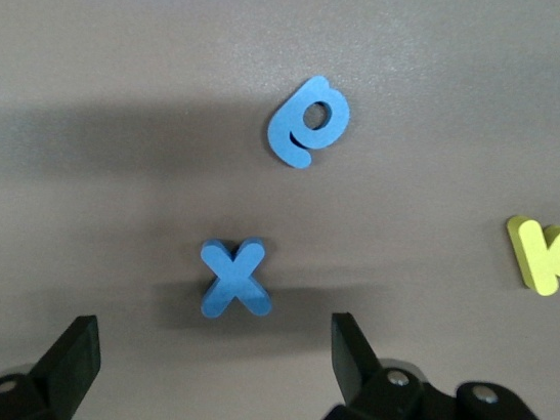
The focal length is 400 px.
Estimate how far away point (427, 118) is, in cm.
15.6
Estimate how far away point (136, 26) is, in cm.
15.2
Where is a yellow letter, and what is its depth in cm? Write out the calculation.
Position in the image: (539, 254)
Opposite edges: (536, 221), (536, 292)
Size in pixels = 292 - 221 = 71 px
Actual size ≈ 2.9 cm
Distance = focal length × actual size / size in pixels = 400 × 2.9 / 71 = 16.3 cm
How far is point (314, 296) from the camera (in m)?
0.168
